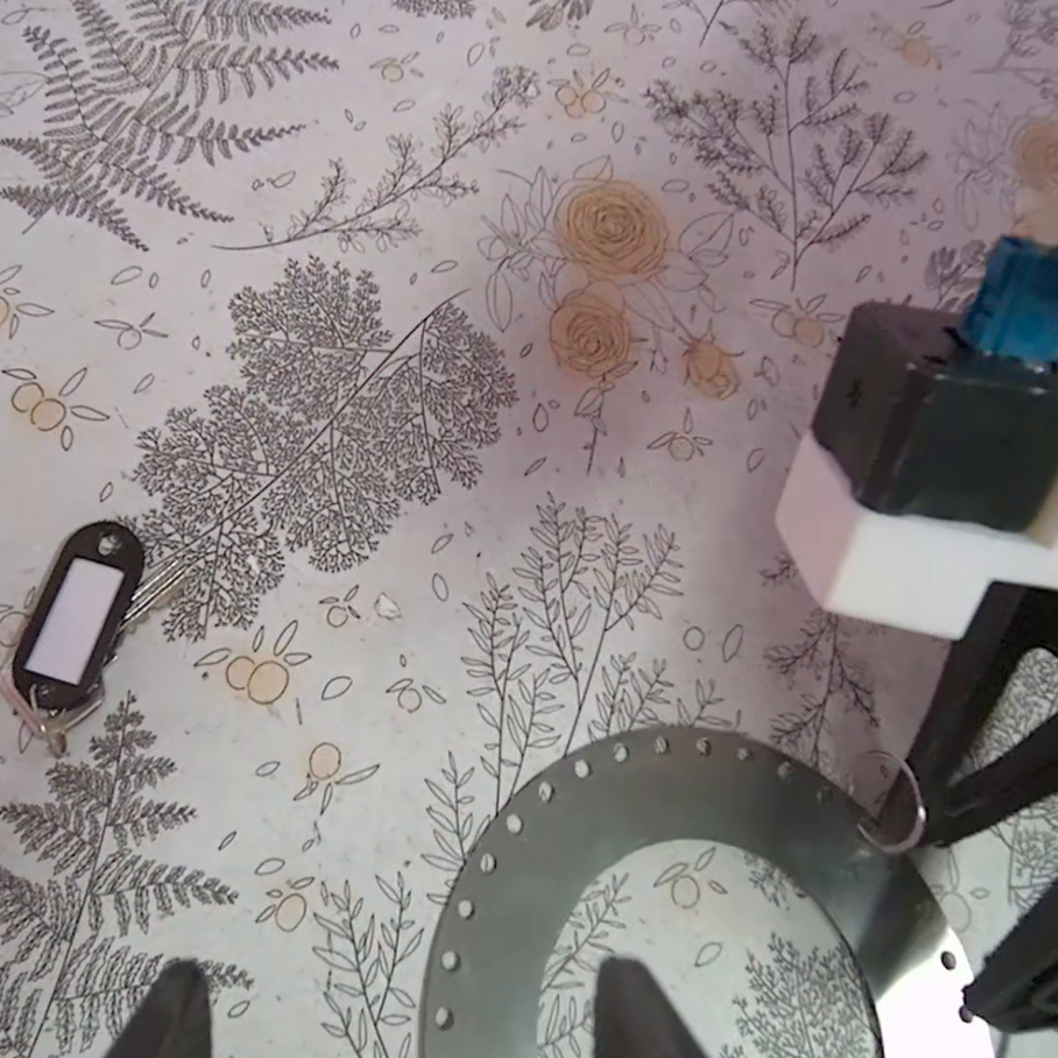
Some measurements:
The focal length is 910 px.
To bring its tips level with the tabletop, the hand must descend 14 cm.
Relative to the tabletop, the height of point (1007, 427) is 13 cm.
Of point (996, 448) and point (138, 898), point (996, 448) is higher.
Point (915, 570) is 11 cm above the tabletop.
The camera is 24 cm above the tabletop.
